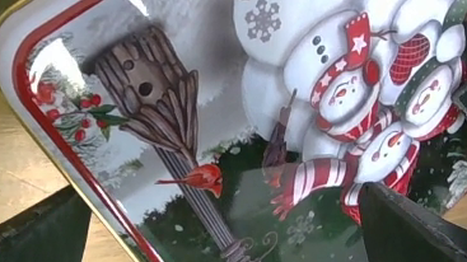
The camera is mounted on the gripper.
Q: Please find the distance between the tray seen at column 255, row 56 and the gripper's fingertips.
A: 1.6 in
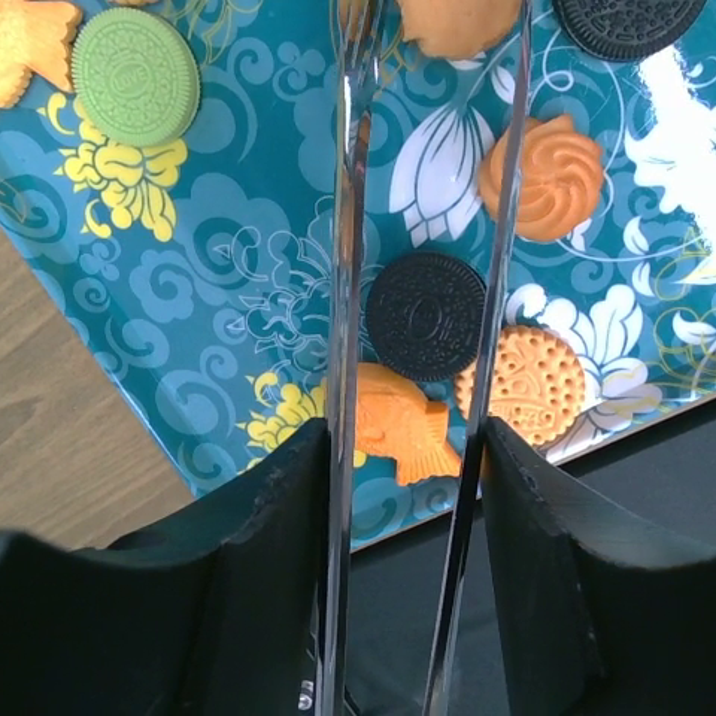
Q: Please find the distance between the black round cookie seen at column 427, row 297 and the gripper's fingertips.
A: 2.7 in
